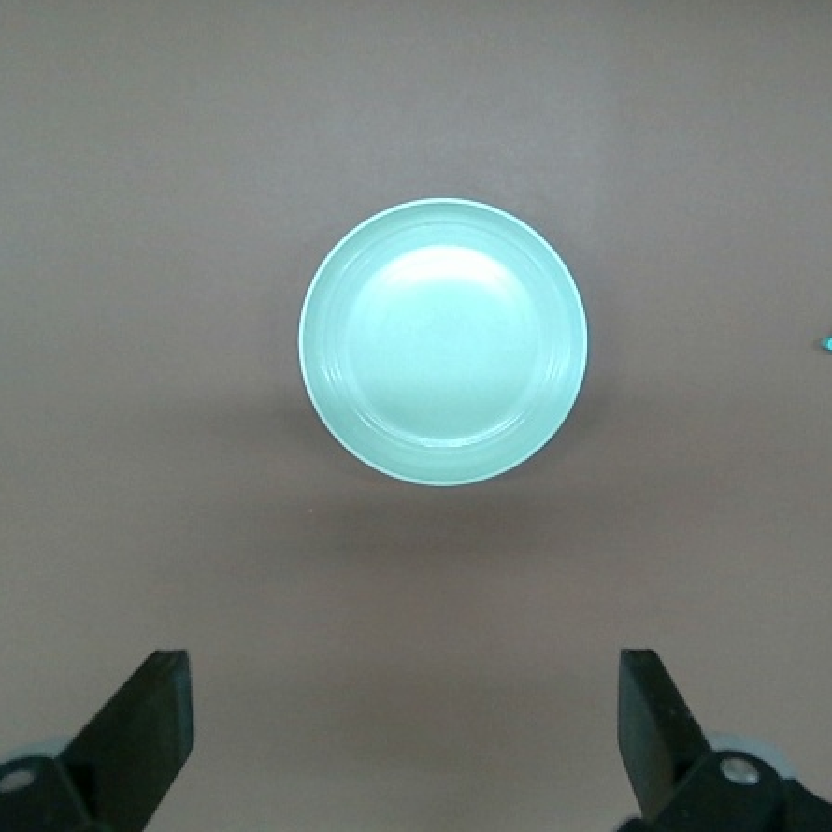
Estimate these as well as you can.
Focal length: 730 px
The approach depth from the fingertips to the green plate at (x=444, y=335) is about 0.36 m.
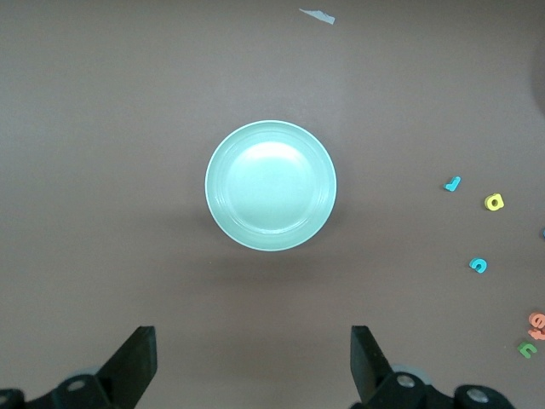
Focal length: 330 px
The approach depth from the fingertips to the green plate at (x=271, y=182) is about 0.36 m.
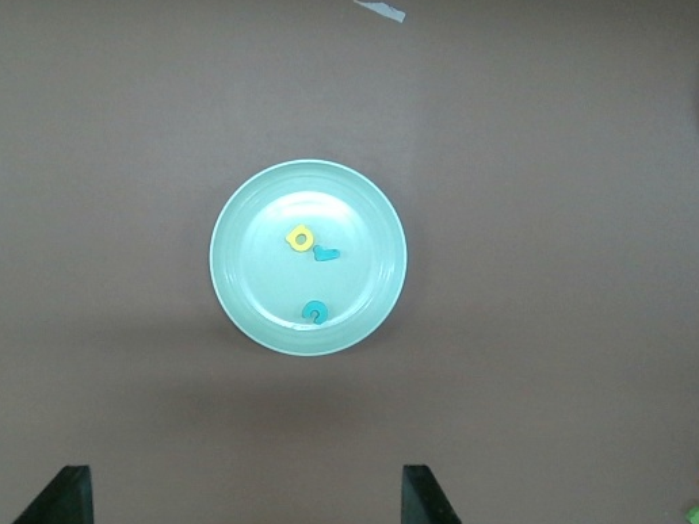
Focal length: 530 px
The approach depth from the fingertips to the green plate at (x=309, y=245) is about 0.38 m.
